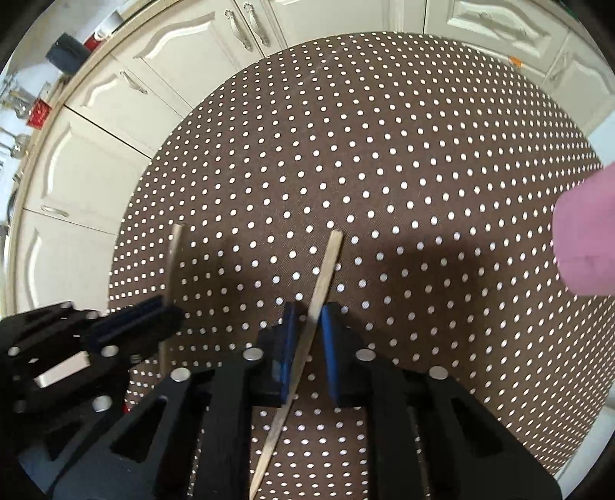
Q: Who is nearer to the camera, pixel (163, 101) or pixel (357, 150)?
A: Pixel (357, 150)
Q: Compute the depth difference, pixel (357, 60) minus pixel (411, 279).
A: ~3.0 centimeters
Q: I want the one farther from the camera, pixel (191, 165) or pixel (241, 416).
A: Pixel (191, 165)
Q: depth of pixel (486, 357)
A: ~9.8 centimeters
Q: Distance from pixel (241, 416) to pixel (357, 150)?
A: ~14.3 centimeters
